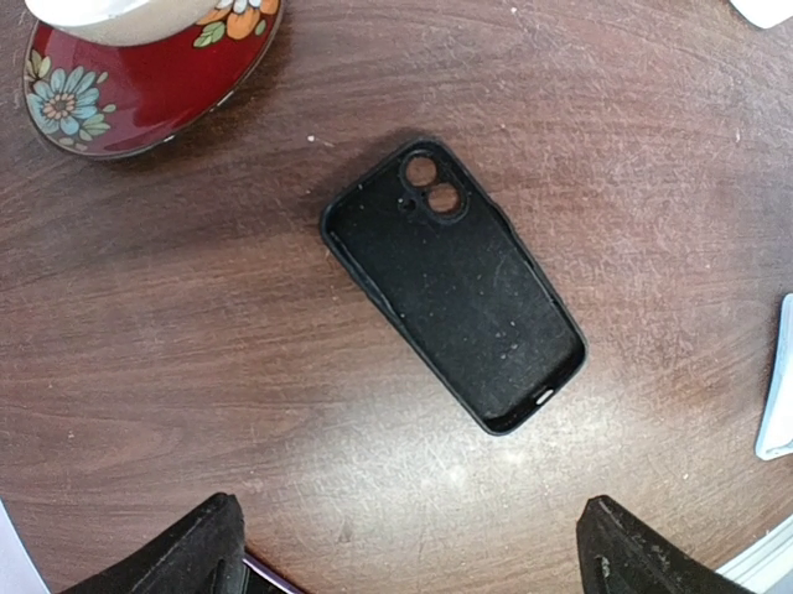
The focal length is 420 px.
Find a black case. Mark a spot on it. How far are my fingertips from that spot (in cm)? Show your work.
Where the fingertips would meet: at (411, 525), depth ~ 9.3 cm
Black case: at (455, 281), depth ~ 20.9 cm
Forward = object depth - fingertip depth = 20.9 - 9.3 = 11.6 cm
Right of the fingertips ~ 2.3 cm
Down from the fingertips ~ -6.7 cm
Distance = sqrt(forward**2 + right**2 + down**2) = sqrt(11.6**2 + 2.3**2 + (-6.7)**2) = 13.6 cm
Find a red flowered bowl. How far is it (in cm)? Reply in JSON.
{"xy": [103, 102], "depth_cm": 16.0}
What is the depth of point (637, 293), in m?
0.229
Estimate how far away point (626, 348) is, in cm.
23.2
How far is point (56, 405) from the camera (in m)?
0.181
